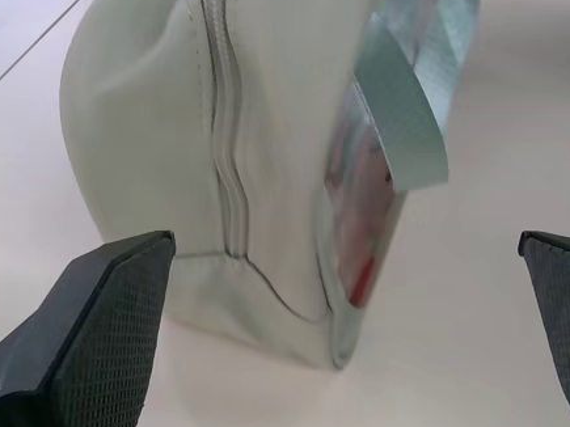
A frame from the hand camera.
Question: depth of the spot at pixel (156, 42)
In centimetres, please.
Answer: 13.1 centimetres.

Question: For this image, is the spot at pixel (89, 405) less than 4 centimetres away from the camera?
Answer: No.

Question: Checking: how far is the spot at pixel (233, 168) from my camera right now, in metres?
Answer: 0.139 metres.

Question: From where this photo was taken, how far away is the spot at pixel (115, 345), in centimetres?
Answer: 7.4 centimetres.

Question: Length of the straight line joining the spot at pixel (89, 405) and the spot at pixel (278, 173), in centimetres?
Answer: 7.9 centimetres.

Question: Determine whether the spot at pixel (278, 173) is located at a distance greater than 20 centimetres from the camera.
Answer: No.

